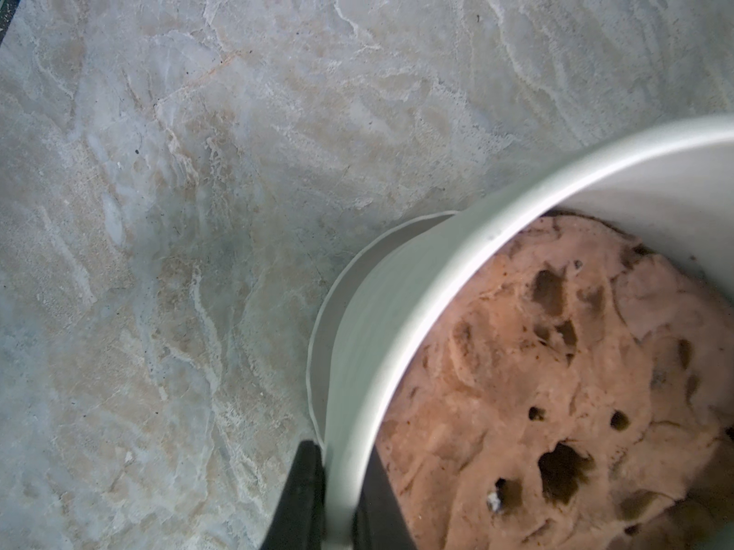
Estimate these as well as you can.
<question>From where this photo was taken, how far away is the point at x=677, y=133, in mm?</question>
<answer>67 mm.</answer>
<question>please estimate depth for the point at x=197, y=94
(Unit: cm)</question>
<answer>22.0 cm.</answer>
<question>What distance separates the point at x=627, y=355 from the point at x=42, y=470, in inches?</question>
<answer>14.8 in.</answer>
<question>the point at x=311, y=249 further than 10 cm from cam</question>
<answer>Yes.</answer>
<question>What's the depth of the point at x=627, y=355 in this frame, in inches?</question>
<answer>5.0 in.</answer>
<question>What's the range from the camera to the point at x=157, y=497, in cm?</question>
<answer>22.3 cm.</answer>
